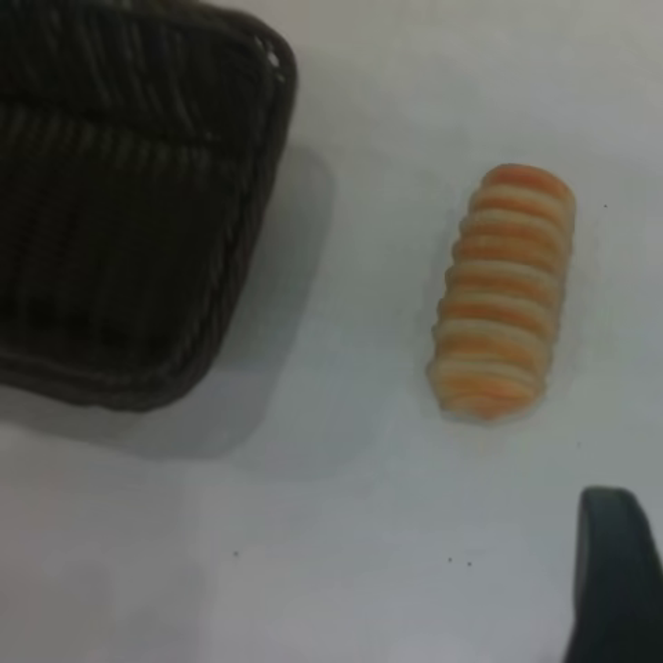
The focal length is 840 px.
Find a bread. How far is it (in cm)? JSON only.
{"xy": [495, 332], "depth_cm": 42.0}
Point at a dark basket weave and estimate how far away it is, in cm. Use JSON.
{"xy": [145, 109], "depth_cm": 47.0}
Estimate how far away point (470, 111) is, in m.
0.53
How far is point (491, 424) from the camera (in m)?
0.45
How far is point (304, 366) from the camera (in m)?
0.46
